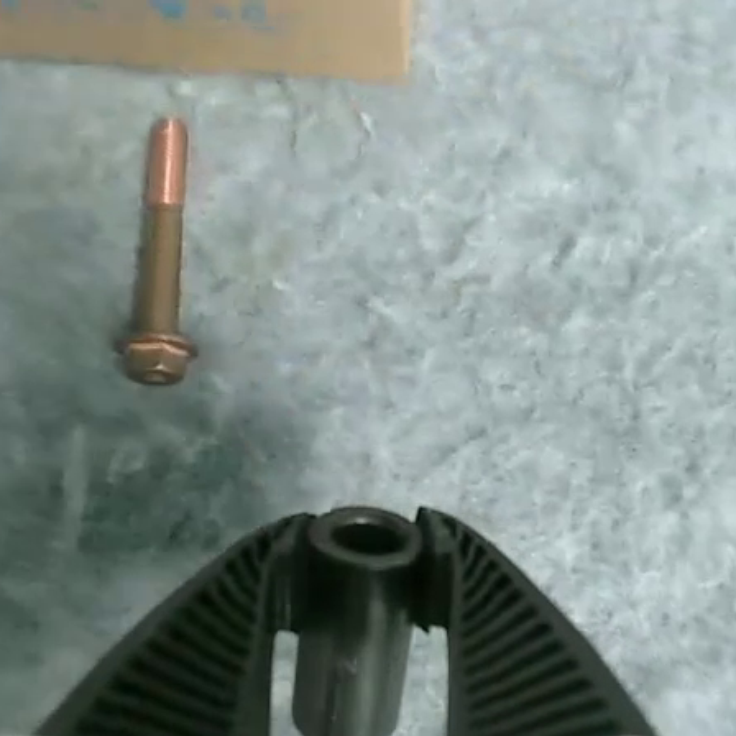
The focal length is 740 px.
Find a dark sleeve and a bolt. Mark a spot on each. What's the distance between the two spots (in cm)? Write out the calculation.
Dark sleeve: at (352, 631), depth: about 11.0 cm
Bolt: at (156, 247), depth: about 19.6 cm
Difference in the image plane: about 9.4 cm
Depth difference = 19.6 - 11.0 = 8.6 cm
Total distance = sqrt(difference in the image plane^2 + depth difference^2) = sqrt(9.4^2 + 8.6^2) = 12.7 cm
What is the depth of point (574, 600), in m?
0.180
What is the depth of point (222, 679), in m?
0.086
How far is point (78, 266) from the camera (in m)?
0.205
